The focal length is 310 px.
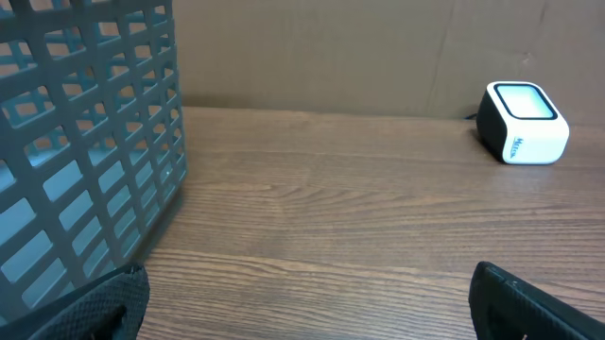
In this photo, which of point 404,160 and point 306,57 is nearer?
point 404,160

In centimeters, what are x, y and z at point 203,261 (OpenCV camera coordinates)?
(-10.0, 9.0, 30.7)

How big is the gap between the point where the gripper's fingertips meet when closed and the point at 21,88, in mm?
165

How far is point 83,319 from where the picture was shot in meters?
0.07

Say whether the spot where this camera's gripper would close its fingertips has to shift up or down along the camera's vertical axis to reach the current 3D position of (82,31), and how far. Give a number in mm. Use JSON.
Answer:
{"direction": "up", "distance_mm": 116}

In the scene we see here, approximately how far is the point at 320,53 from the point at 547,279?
0.47 metres

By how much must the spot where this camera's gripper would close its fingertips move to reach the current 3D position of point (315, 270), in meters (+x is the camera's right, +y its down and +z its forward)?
(0.012, 0.063, 0.203)

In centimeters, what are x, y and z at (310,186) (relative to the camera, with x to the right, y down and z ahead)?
(0.9, 2.1, 41.0)

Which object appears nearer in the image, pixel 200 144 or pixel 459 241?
pixel 459 241

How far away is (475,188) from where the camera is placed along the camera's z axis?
0.41 m

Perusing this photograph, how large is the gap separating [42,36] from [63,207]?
0.09 metres

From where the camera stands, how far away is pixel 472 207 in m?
0.37

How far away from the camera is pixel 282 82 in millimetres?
602

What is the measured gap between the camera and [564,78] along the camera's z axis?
1.755ft

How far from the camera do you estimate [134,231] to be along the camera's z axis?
261 mm

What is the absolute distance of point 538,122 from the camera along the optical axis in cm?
43.2

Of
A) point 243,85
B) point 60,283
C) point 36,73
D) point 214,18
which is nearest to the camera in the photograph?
point 36,73

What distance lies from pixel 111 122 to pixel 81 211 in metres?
0.06

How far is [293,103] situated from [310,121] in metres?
0.07

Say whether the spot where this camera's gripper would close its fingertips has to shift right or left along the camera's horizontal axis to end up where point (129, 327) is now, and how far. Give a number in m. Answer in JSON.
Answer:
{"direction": "left", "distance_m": 0.047}

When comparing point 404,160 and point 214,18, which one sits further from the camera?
point 214,18

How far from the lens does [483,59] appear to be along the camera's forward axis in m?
0.53

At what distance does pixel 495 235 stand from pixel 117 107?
1.284 ft

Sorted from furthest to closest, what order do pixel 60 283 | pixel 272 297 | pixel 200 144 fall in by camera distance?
pixel 200 144 → pixel 272 297 → pixel 60 283

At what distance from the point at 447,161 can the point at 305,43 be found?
31.8 centimetres

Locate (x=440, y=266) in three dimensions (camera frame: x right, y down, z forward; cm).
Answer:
(13.5, 9.5, 30.1)

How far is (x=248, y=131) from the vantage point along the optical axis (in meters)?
0.54
